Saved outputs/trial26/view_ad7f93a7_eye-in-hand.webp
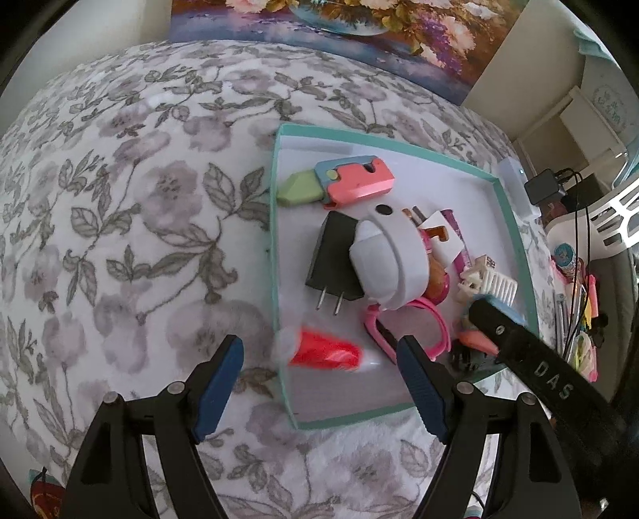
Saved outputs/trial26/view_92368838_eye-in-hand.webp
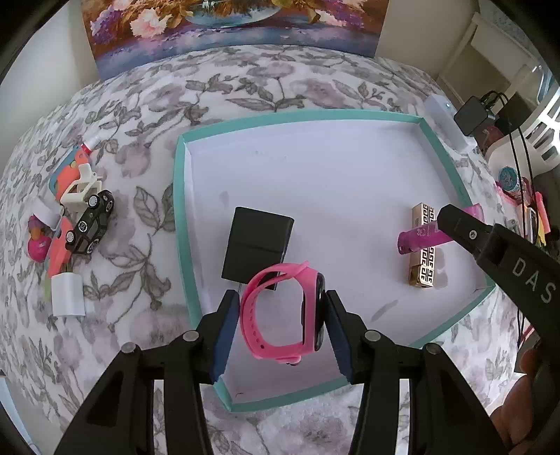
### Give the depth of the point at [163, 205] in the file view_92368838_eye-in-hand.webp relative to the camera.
17.6 cm

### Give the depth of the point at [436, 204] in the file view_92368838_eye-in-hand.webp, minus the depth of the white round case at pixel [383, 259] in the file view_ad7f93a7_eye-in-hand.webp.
6.7 cm

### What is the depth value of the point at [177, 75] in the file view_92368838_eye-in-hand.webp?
23.5 cm

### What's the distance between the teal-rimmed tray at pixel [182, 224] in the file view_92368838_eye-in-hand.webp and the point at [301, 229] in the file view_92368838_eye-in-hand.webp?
9.4 cm

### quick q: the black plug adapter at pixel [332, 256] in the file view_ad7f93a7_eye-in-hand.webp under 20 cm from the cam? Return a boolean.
True

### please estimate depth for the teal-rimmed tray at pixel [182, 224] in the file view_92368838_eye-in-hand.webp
14.7 cm

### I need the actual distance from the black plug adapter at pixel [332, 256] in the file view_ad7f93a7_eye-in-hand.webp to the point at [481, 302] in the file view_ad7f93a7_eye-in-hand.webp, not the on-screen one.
10.7 cm

